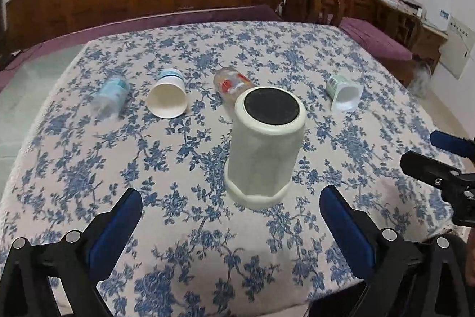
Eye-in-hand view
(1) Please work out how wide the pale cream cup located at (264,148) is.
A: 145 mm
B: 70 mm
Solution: B
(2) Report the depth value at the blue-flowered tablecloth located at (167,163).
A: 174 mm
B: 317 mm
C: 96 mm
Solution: B
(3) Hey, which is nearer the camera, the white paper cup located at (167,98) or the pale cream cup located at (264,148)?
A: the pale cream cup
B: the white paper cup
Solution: A
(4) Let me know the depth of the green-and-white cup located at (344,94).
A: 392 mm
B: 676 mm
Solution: A
